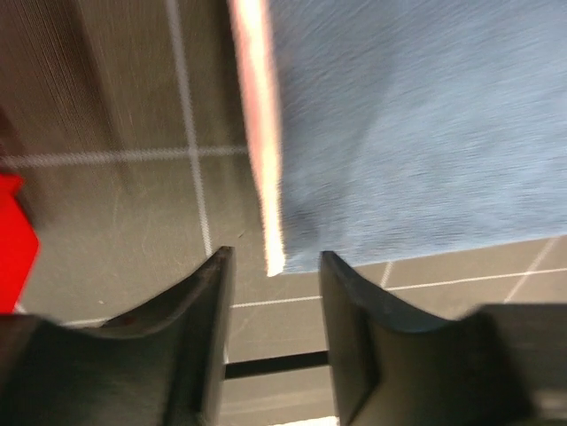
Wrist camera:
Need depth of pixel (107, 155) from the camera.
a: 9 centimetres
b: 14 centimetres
b
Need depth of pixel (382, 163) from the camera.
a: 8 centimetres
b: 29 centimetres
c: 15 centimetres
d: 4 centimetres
c
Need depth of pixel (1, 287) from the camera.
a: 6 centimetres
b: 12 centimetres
b
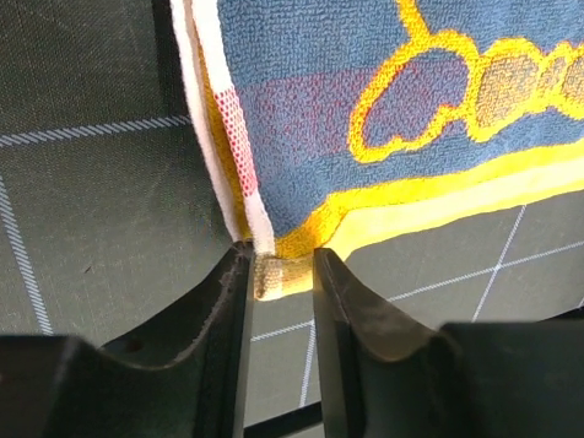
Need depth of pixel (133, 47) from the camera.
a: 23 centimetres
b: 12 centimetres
b
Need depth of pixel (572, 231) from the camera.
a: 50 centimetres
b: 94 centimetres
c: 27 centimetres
c
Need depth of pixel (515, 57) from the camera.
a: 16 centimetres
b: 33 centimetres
a
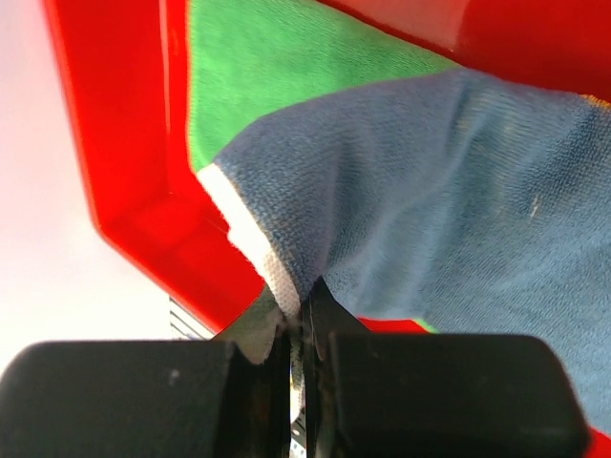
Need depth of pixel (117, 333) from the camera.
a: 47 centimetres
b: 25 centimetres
a
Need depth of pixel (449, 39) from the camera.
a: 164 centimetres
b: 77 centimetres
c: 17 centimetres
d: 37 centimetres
c
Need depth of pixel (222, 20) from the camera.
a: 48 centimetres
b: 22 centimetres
b
